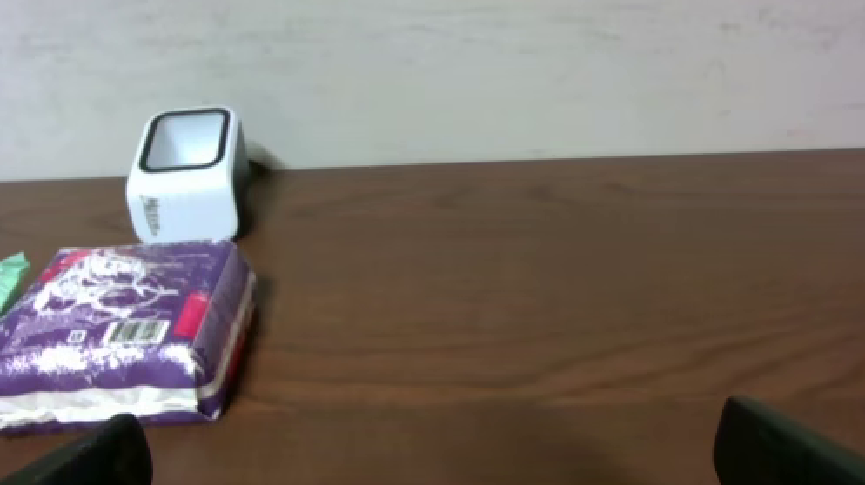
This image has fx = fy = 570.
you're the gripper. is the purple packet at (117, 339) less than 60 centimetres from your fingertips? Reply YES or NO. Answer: YES
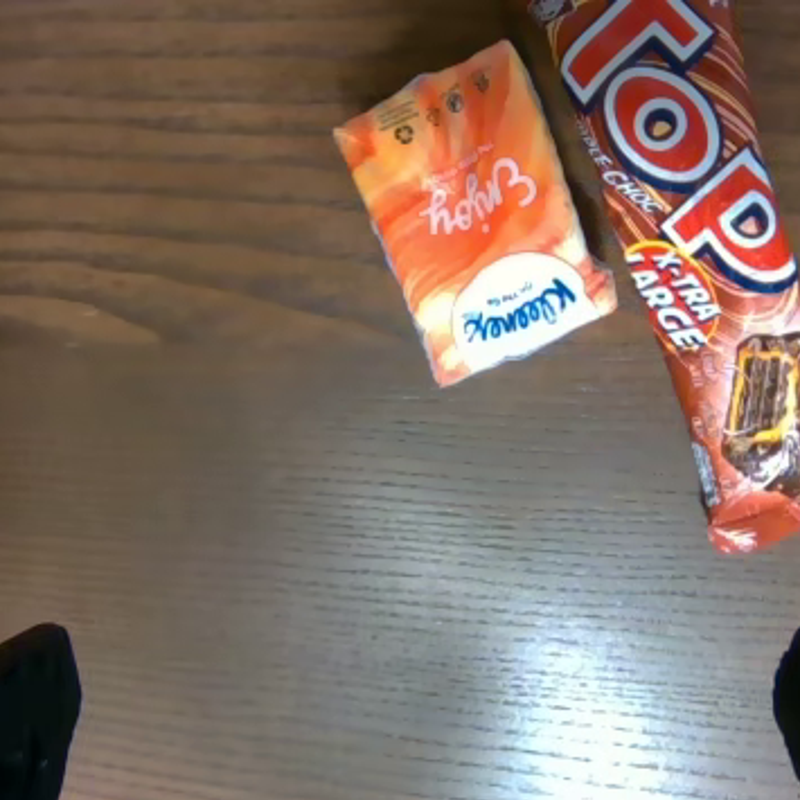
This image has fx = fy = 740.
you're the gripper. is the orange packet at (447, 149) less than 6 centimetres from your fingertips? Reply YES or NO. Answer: NO
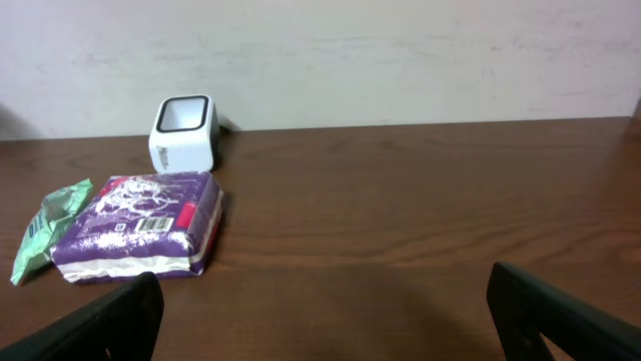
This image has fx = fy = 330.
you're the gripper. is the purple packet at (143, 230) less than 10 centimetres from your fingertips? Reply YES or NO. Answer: NO
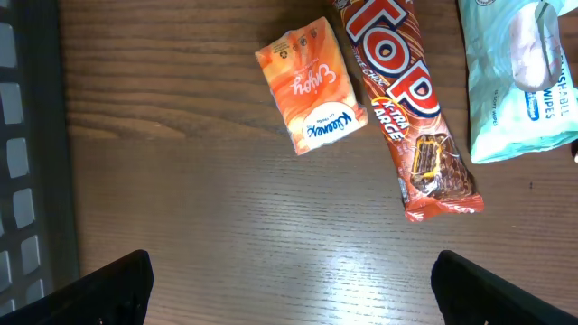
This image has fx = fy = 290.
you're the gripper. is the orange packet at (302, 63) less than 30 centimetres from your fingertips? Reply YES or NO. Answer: YES
